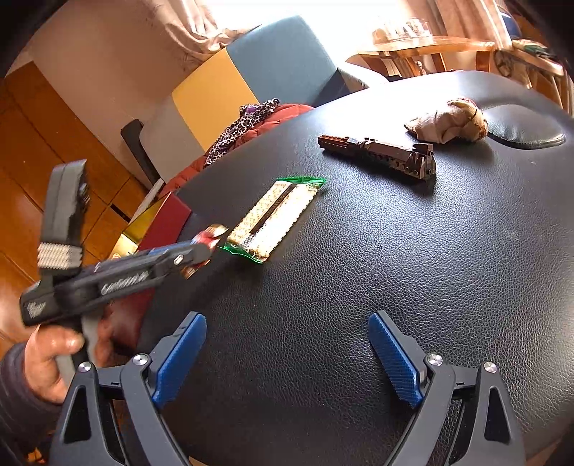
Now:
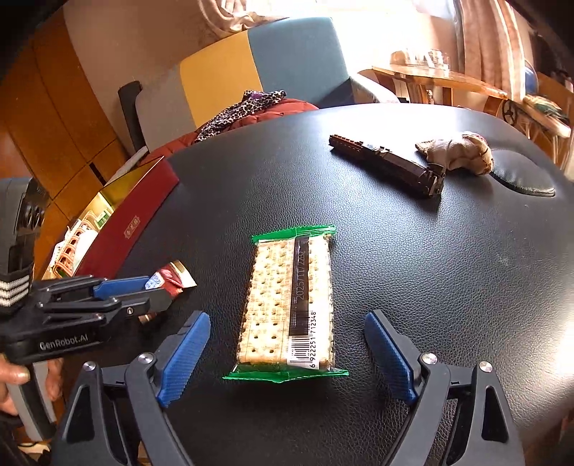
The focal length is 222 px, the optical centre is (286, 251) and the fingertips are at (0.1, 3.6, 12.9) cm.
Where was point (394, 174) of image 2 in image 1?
[384, 164]
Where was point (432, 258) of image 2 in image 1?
[429, 248]
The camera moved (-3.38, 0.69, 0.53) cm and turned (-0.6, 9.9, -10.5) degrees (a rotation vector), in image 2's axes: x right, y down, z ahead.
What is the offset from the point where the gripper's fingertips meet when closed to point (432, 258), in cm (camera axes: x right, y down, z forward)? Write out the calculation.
Match in image 1: (429, 248)
Lens distortion: too large to triangulate
Depth ≈ 13.2 cm
Right of the camera ≈ 10.4 cm
Down from the camera ≈ 0.5 cm
From the fingertips = (right, down, depth) − fingertips = (10.4, 0.5, 13.2) − (0.1, 3.6, 12.9) = (10.3, -3.1, 0.3) cm
Between the fingers? no
